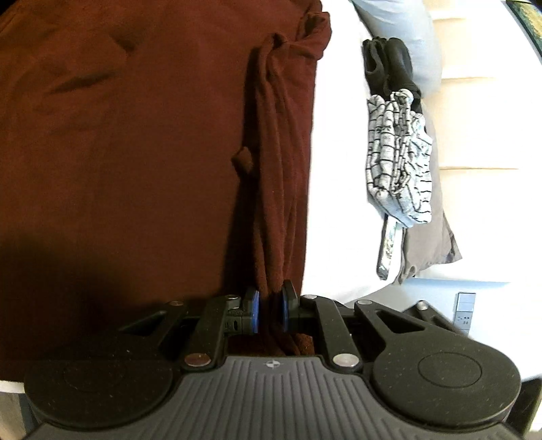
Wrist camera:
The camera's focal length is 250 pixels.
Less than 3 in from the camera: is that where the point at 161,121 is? No
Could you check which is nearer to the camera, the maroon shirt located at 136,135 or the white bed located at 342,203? The maroon shirt
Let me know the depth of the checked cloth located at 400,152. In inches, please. About 15.4 in
